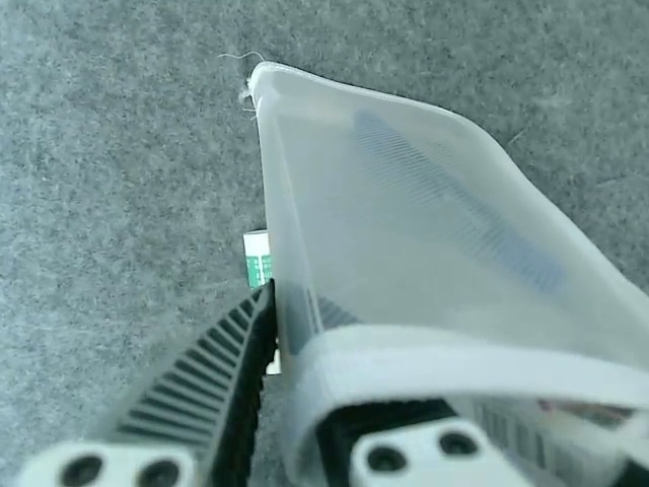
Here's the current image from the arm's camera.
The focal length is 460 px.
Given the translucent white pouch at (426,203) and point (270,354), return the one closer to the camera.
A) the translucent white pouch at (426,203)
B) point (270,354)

B

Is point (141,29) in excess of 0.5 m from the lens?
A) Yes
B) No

B

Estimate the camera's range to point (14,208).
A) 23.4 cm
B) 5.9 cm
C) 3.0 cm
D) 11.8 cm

A

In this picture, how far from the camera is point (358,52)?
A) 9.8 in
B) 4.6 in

A

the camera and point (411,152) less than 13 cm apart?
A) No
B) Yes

A

